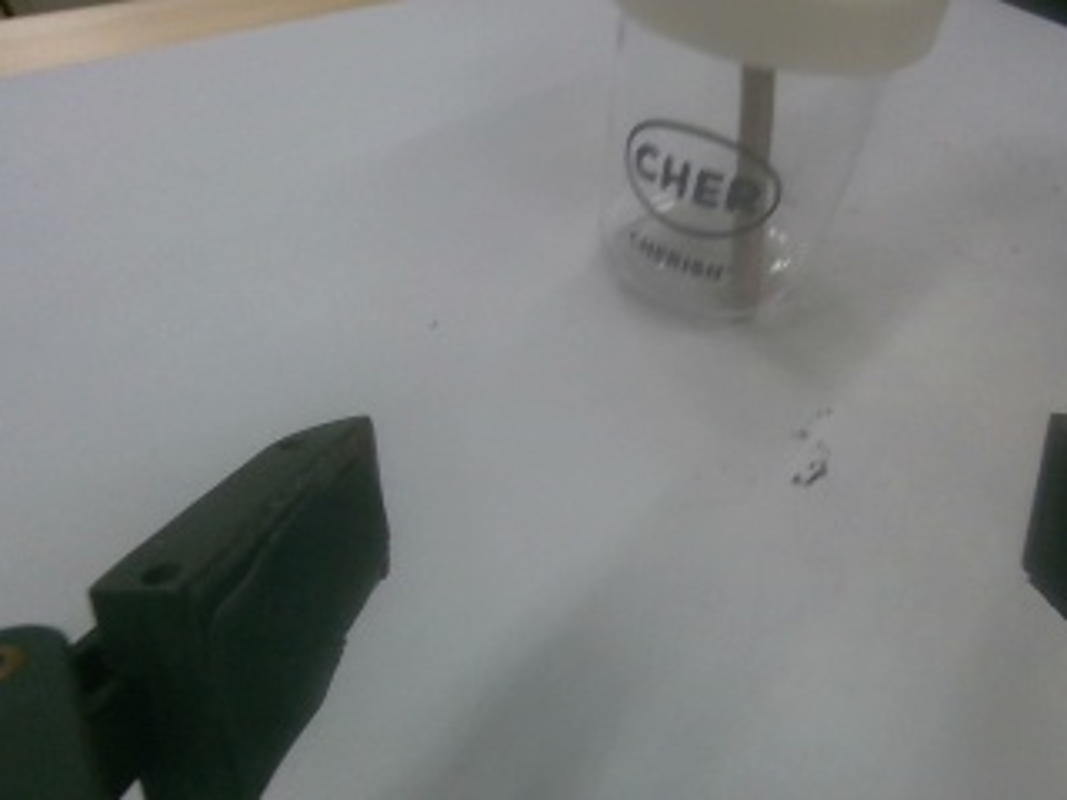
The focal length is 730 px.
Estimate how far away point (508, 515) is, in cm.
17.3
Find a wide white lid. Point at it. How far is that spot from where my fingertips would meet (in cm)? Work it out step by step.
Where the fingertips would meet: pixel (695, 448), depth ≈ 11.4 cm
Wide white lid: pixel (768, 41), depth ≈ 15.2 cm
Forward = object depth − fingertip depth = 15.2 − 11.4 = 3.8 cm
Right of the fingertips ≈ 1.9 cm
Down from the fingertips ≈ -8.3 cm
Straight-line distance = √(forward² + right² + down²) = √(3.8² + 1.9² + (-8.3)²) = 9.3 cm
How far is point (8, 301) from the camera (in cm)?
19.6
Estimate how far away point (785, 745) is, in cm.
14.6
